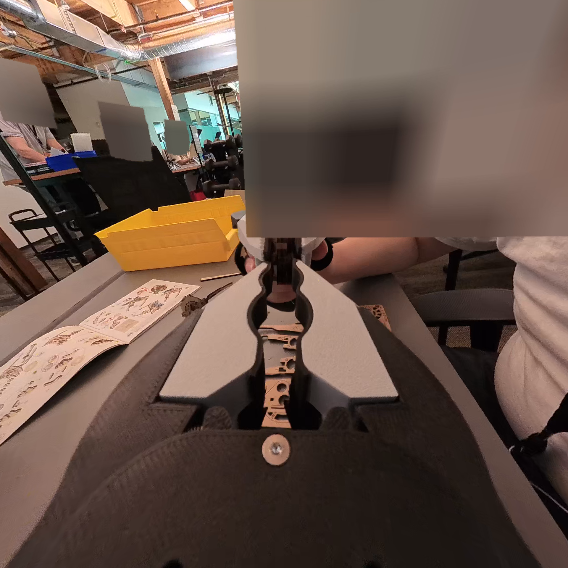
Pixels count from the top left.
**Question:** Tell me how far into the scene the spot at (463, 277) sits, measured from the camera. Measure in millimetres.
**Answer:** 1472 millimetres

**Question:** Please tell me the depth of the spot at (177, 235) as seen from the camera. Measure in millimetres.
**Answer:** 502 millimetres

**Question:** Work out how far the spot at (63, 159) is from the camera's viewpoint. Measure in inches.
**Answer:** 72.8 inches

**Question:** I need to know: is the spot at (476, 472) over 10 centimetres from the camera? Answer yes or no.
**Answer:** no

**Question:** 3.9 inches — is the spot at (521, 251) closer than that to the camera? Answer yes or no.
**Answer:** no

